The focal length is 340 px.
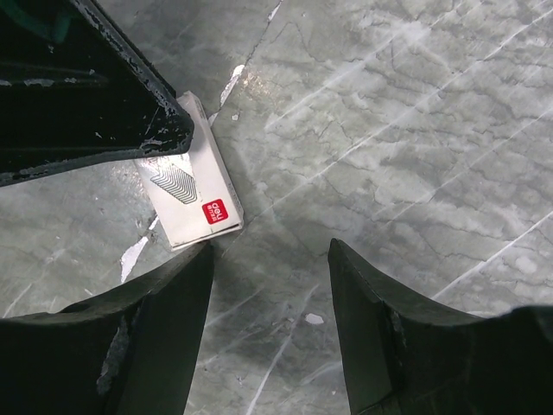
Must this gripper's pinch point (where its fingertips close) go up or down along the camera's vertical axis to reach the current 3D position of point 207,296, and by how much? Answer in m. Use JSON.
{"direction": "down", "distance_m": 0.018}

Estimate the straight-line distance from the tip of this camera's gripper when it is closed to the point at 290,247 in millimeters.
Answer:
9

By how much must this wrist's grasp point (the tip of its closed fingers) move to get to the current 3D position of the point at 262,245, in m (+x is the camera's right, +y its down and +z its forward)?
(-0.004, -0.001, 0.003)

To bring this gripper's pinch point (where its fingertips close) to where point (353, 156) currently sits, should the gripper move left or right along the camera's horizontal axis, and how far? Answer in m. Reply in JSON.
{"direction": "right", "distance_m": 0.036}

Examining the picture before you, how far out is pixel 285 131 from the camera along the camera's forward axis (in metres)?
0.146

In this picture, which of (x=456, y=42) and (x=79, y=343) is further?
(x=456, y=42)

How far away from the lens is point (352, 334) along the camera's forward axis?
0.101 m

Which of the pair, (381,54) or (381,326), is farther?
(381,54)

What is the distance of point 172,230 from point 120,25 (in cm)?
8.9

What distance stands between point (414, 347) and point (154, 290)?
0.213 ft

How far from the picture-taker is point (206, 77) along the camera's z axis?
0.470 feet

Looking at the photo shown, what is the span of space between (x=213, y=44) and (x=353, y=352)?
12.8 cm

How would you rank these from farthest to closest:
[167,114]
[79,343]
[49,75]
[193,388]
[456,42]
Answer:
[193,388] → [456,42] → [167,114] → [49,75] → [79,343]

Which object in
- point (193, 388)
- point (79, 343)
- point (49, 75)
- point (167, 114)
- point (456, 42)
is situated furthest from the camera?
point (193, 388)

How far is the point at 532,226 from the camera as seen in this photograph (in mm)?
149

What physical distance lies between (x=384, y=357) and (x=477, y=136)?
0.116m

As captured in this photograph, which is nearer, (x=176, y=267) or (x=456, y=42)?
(x=176, y=267)

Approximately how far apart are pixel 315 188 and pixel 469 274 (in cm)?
8.0

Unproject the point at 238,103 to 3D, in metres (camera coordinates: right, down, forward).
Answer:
(-0.019, -0.044, 0.144)

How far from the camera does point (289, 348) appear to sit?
15.8 cm

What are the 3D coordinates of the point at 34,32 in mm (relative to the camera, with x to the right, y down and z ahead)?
(-55, -38, 74)

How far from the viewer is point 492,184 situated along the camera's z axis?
0.147 meters

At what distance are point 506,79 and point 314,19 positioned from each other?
0.277 feet

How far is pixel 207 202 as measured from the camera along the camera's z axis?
13.5cm

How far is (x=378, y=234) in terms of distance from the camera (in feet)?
0.494

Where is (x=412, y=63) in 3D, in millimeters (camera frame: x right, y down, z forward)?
(54, -59, 141)

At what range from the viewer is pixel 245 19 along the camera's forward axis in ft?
0.460
